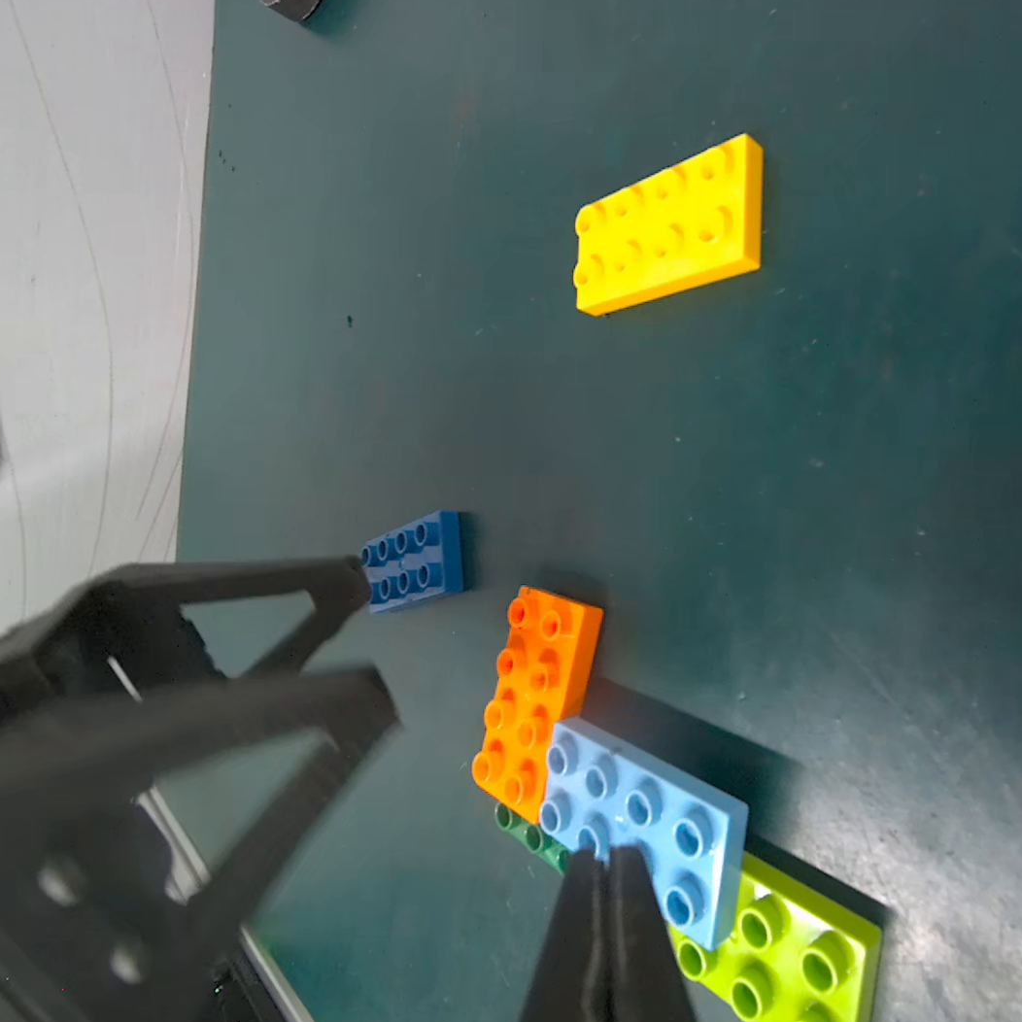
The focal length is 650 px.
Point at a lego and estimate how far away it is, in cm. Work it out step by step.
Position in the image: (668, 236)
Edge pixels: (654, 175), (687, 289)
Size in pixels = sqrt((687 - 654)^2 + (289 - 175)^2) = 119 px
Real size: about 3.6 cm
Distance = focal length * real size / size in pixels = 650 * 3.6 / 119 = 19.7 cm
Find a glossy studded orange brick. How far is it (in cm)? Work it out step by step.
Position in the image: (546, 658)
Edge pixels: (510, 808), (559, 597)
Size in pixels = sqrt((559 - 510)^2 + (808 - 597)^2) = 217 px
Real size: about 6.5 cm
Distance = focal length * real size / size in pixels = 650 * 6.5 / 217 = 19.5 cm
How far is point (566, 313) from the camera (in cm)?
23.8
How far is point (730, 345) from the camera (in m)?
0.189
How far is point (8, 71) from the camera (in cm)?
50.5
